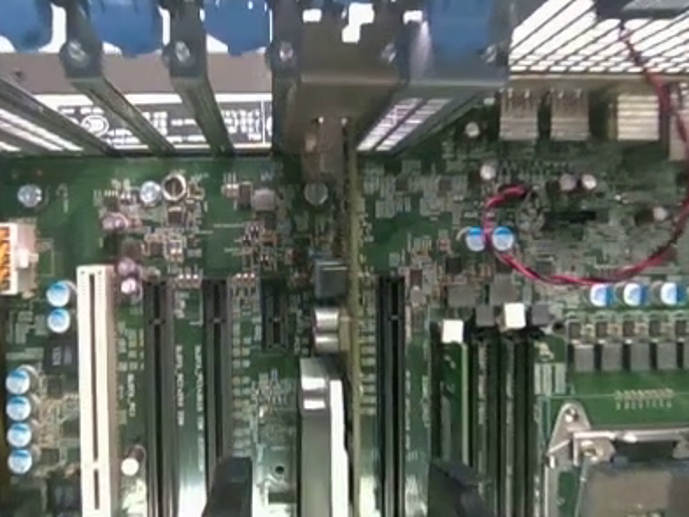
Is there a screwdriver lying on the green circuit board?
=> No, there is not.
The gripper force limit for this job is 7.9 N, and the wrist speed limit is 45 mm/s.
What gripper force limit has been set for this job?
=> 7.9 N
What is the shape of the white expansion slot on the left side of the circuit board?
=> A long, narrow rectangle
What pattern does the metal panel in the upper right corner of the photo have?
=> Rows of slanted openings, like a grille
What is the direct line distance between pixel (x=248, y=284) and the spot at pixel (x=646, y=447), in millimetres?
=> Approx. 158 millimetres.
